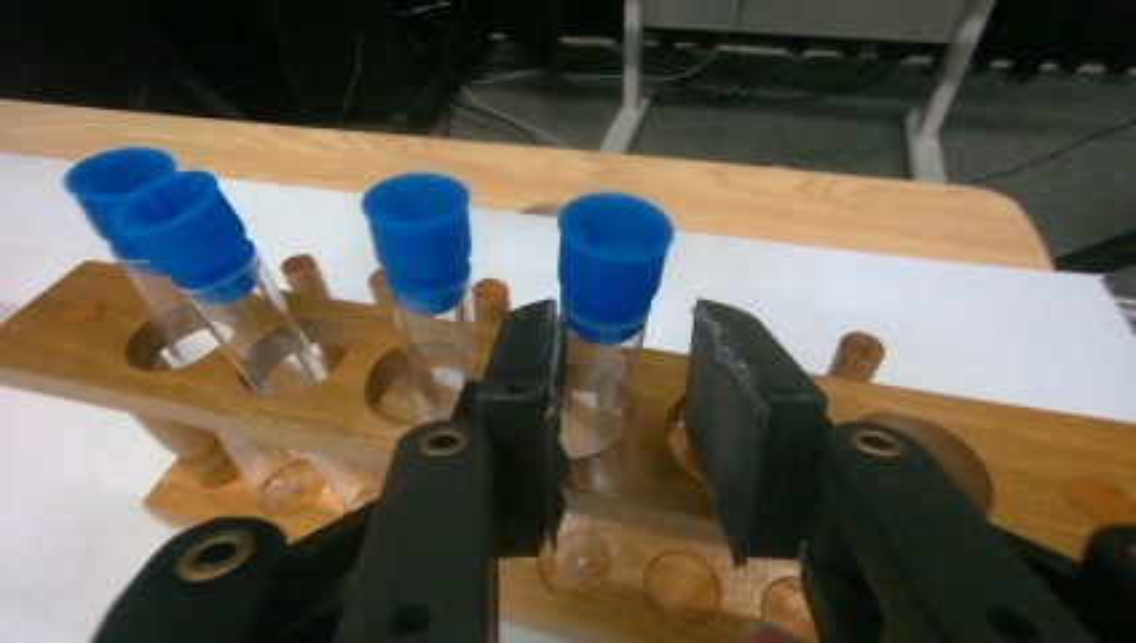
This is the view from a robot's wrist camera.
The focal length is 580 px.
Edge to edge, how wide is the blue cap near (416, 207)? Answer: Around 1.4 centimeters
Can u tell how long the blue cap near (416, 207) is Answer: Around 2.2 centimeters
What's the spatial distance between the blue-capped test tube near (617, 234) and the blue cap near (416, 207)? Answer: Around 3.5 centimeters
